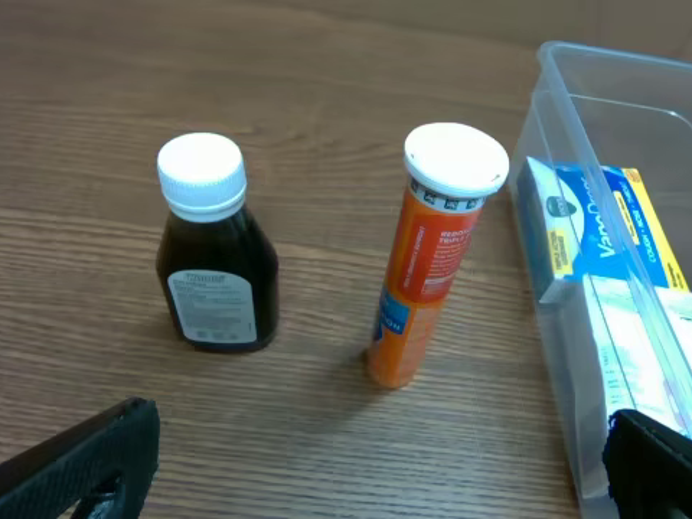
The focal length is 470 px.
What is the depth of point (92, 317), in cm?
24.0
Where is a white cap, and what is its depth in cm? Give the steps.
Pixel: (201, 165)
Edges: (195, 132), (208, 221)
Span in pixels = √((208 - 195)² + (221 - 132)²) = 90 px
Real span ≈ 3.4 cm
Distance = focal length · real span / span in pixels = 470 · 3.4 / 90 = 17.8 cm
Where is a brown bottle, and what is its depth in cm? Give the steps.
Pixel: (216, 257)
Edges: (162, 242), (268, 242)
Span in pixels = 268 - 162 = 106 px
Real span ≈ 4.2 cm
Distance = focal length · real span / span in pixels = 470 · 4.2 / 106 = 18.6 cm
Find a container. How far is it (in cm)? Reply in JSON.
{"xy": [457, 160], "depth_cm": 14.5}
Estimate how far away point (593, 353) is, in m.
0.221
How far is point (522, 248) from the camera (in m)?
0.320
